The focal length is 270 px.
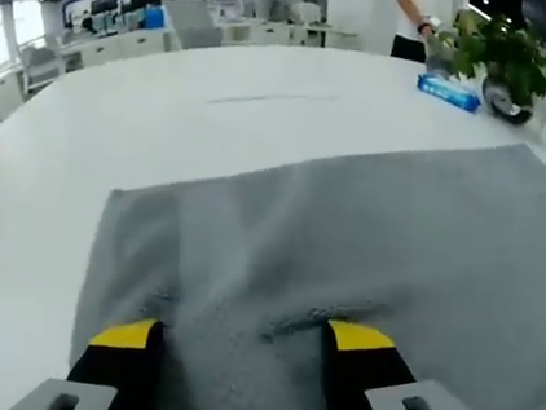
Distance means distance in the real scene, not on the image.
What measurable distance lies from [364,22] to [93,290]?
3664mm

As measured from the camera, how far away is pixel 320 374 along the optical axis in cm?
10.4

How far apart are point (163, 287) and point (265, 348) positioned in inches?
2.44

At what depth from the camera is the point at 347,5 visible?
2.84 meters

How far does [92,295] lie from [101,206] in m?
0.08

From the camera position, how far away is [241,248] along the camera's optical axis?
15.7 centimetres

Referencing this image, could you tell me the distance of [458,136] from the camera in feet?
1.14

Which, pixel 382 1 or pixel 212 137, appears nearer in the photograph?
pixel 212 137

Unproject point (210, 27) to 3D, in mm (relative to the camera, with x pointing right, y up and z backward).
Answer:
(-348, 1097, -1406)

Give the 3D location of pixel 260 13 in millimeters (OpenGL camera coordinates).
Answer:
(-66, 2342, -2771)

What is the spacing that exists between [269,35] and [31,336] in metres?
2.75

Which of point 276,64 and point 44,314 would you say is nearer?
point 44,314

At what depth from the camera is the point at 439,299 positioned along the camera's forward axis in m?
0.14

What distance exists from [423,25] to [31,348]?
66.83 inches

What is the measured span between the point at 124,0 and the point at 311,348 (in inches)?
229.50

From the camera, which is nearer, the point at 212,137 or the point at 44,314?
the point at 44,314

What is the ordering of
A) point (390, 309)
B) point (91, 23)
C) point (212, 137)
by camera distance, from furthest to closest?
point (91, 23) > point (212, 137) > point (390, 309)

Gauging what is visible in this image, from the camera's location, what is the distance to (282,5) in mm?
2746

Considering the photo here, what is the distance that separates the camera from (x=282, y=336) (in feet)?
0.39

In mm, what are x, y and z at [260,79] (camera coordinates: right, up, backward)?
(-16, 220, -447)

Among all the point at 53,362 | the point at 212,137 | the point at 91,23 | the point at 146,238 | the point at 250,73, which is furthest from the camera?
the point at 91,23

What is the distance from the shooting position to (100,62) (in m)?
1.81

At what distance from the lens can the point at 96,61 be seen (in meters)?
1.79
